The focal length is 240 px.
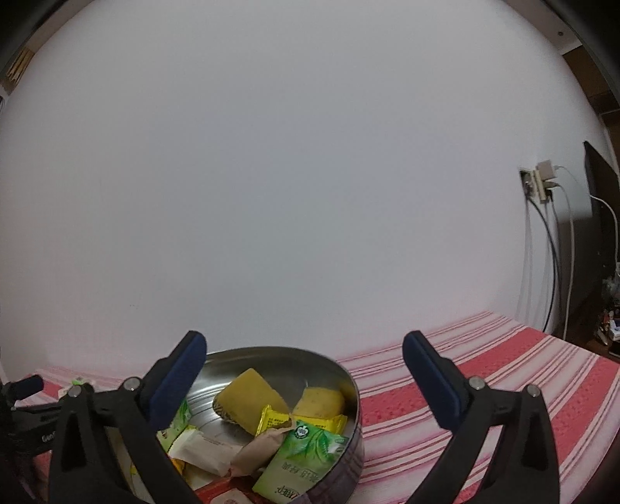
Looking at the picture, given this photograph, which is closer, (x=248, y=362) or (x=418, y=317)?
(x=248, y=362)

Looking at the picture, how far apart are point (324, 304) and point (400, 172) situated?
0.250m

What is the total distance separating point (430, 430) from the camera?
0.593 feet

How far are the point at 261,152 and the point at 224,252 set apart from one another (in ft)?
0.525

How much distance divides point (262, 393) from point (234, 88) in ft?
1.381

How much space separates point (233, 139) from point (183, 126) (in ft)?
0.294

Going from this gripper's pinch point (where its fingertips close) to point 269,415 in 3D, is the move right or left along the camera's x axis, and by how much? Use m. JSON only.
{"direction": "left", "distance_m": 0.037}

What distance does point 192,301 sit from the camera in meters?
0.358

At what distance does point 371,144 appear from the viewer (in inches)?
13.16

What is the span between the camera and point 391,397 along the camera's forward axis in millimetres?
261

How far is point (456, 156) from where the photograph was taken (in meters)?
0.351

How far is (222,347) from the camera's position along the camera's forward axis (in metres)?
0.381

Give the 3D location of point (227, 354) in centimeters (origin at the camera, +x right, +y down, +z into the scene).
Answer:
(-10.7, 12.8, 30.0)

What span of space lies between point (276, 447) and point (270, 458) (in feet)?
0.040

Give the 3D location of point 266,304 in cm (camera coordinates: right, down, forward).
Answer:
(-6.2, 6.8, 37.1)

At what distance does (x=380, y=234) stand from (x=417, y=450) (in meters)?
0.309

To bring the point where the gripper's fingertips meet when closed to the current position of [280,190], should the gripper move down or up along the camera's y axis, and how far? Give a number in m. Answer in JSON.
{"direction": "up", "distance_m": 0.139}

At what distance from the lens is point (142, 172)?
30.3 cm

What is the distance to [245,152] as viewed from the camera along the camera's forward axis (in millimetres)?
317

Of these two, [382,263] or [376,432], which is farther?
[382,263]

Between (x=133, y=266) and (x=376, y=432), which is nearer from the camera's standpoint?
(x=376, y=432)

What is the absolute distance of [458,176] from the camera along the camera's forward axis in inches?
14.15

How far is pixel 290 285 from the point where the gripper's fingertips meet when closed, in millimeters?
241

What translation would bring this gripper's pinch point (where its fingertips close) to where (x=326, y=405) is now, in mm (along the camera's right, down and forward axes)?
(21, 120, 97)

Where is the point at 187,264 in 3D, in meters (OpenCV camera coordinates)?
(-0.186, 0.004, 0.344)
